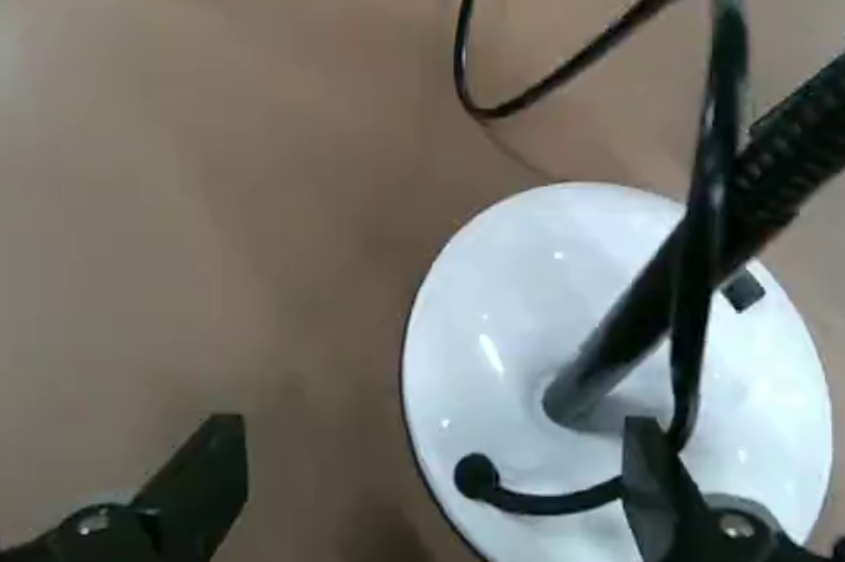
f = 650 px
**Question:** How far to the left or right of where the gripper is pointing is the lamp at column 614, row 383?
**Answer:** 0.043 m to the right

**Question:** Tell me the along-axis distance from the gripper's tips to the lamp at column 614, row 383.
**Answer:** 0.006 m

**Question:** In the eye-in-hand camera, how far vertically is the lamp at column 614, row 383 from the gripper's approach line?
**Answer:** 0.009 m up

